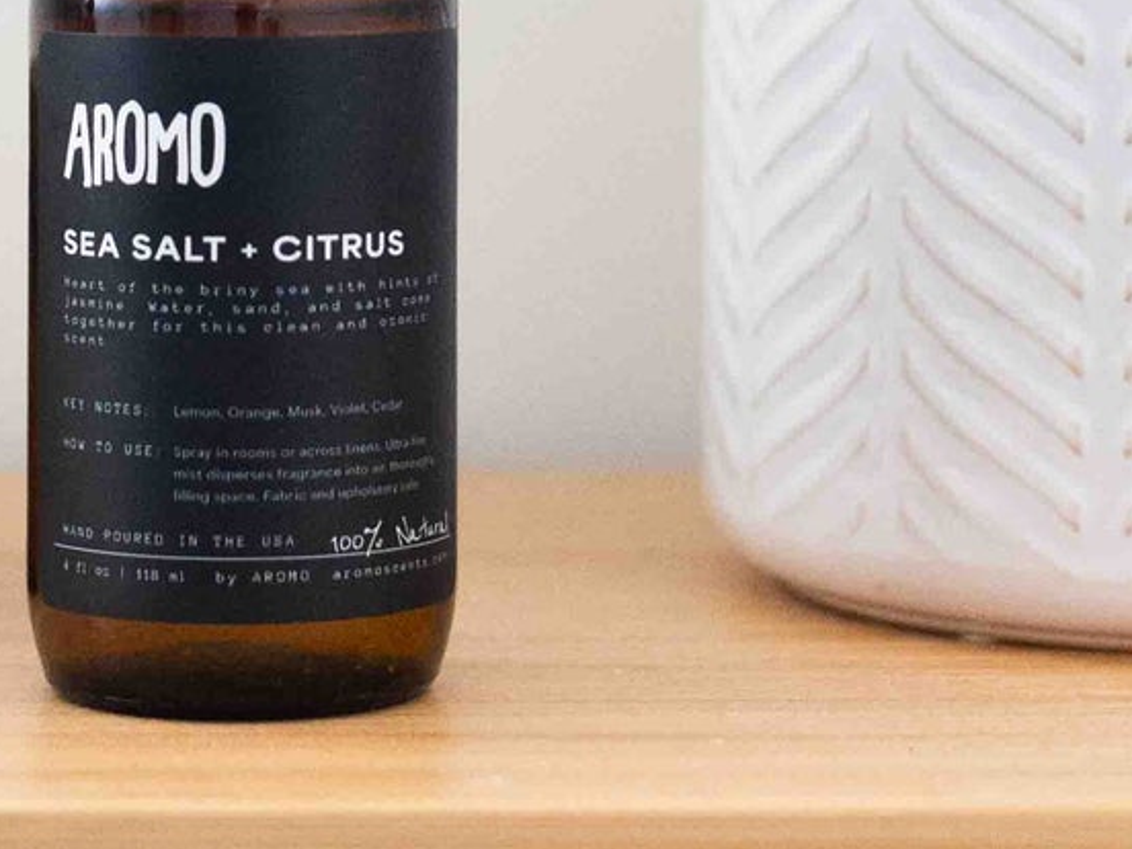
From the image, the width of the bottle label at (240,329) is estimated at 4.7 centimeters.
A string stretched from the bottle label at (240,329) to the amber glass spray bottle at (240,193) would measure 1.5 centimeters.
